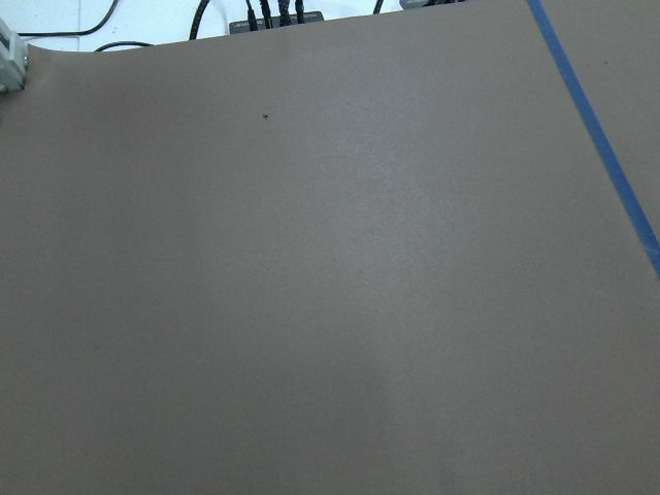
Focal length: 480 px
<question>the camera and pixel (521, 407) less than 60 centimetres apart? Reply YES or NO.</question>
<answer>YES</answer>
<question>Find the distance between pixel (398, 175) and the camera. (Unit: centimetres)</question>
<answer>30.7 centimetres</answer>
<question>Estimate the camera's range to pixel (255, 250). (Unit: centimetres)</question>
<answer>28.5 centimetres</answer>
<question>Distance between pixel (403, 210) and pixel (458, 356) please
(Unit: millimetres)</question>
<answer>93 millimetres</answer>
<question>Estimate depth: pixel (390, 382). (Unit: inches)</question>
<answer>10.0 inches</answer>
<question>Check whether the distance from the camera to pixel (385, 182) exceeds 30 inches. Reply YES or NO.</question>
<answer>NO</answer>
